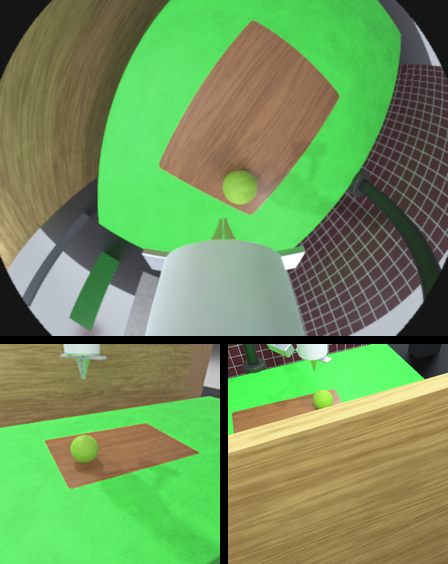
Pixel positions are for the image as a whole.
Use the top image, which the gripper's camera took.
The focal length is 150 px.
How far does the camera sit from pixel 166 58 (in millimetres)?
216

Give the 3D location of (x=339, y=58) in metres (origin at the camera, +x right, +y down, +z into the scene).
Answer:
(0.269, -0.257, 0.206)

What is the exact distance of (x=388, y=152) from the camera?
1.077 feet

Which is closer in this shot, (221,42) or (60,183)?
(221,42)

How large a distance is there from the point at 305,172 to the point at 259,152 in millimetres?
127

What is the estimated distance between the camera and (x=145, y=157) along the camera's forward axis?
29.3 centimetres

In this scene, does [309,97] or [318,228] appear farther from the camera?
[318,228]

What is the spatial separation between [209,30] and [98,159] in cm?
66.6

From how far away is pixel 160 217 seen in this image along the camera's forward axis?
0.359 m

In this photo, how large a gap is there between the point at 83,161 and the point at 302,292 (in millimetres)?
1045

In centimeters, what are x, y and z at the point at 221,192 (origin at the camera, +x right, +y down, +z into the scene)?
(-0.5, 5.4, 33.0)

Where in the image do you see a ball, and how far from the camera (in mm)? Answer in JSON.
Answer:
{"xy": [239, 186], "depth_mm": 254}

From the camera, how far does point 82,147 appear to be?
369mm

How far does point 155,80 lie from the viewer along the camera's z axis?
0.233 meters

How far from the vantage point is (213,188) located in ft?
1.068

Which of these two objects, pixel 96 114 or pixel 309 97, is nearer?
pixel 309 97

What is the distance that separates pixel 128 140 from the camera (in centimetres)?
27.7

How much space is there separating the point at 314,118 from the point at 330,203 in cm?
26.4
